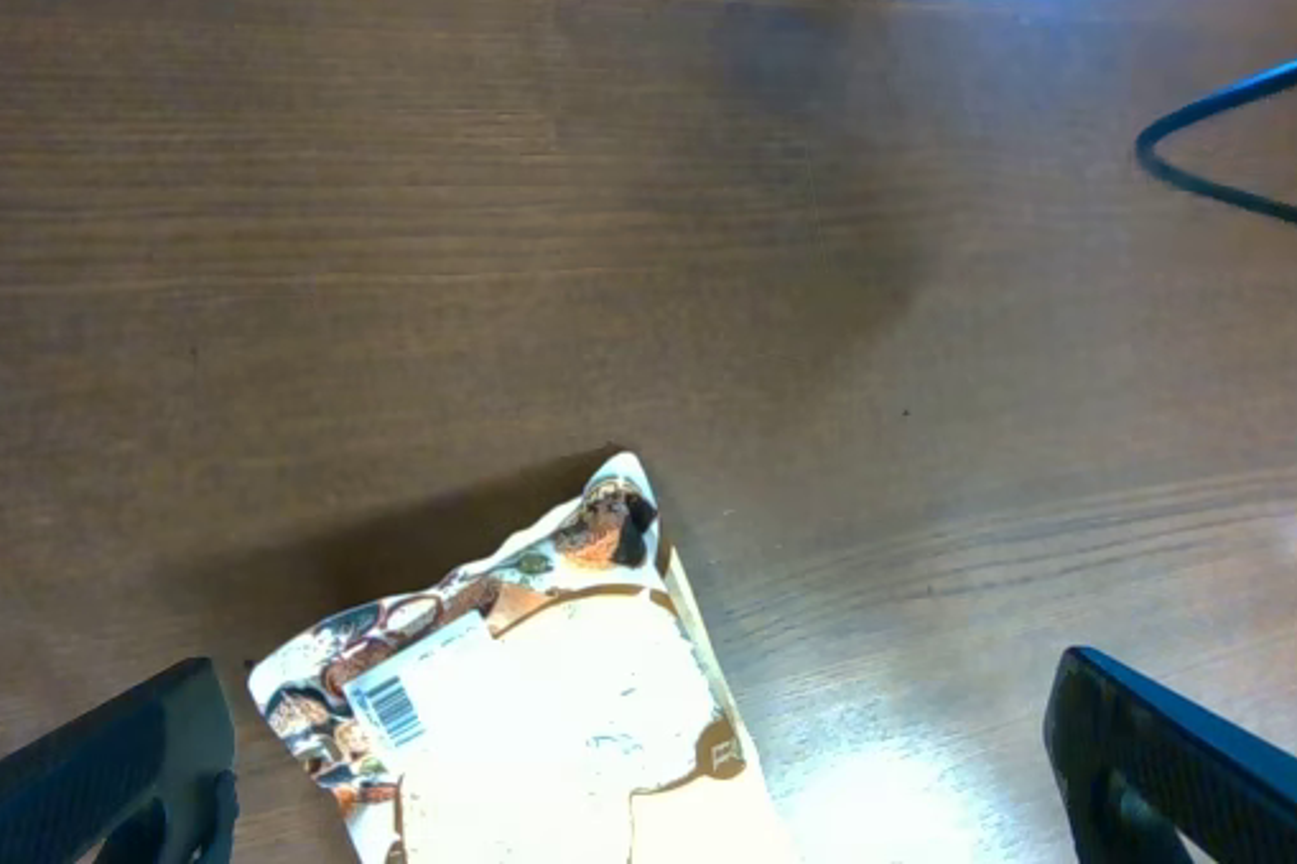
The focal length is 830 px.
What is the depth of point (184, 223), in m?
0.27
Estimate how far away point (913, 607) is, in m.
0.38
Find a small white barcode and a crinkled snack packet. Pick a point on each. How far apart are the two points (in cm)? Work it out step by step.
Small white barcode: pixel (391, 699), depth ≈ 27.1 cm
Crinkled snack packet: pixel (503, 712), depth ≈ 28.9 cm
Difference across the image ≈ 3.5 cm
Depth difference = 28.9 - 27.1 = 1.8 cm
Straight-line distance = √(difference across the image² + depth difference²) = √(3.5² + 1.8²) = 3.9 cm
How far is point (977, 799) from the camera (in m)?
0.40
